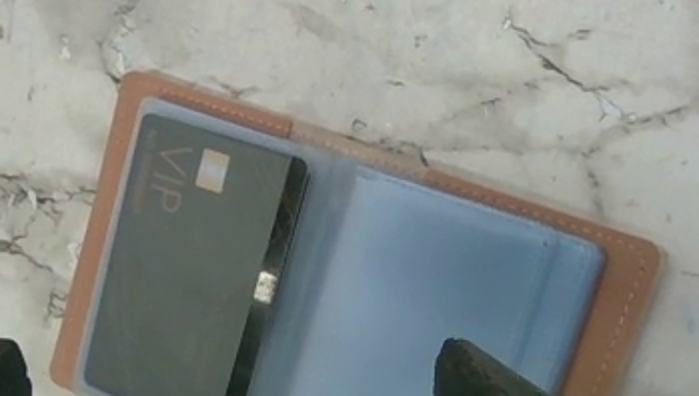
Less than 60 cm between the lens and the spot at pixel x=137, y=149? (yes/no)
yes
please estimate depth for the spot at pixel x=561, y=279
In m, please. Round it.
0.20 m
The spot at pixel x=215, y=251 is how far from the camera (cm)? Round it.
24 cm
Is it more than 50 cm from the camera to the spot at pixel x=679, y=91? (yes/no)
no
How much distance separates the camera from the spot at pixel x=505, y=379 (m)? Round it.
0.12 m
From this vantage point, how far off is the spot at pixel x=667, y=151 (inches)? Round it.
8 in
